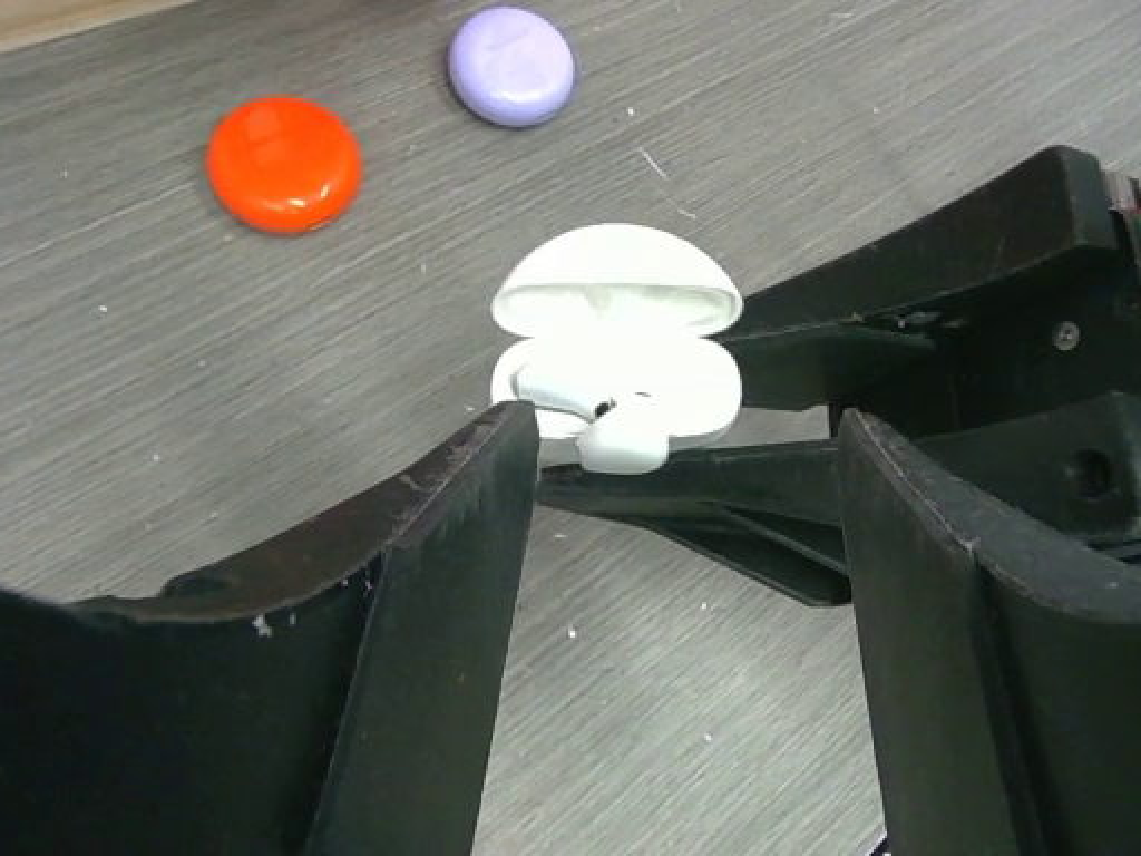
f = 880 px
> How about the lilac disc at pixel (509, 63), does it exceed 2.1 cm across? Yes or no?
yes
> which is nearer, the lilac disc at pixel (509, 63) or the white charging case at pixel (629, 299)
the white charging case
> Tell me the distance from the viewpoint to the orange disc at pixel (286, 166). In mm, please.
296 mm
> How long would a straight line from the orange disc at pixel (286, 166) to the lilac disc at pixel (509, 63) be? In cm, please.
9.2 cm
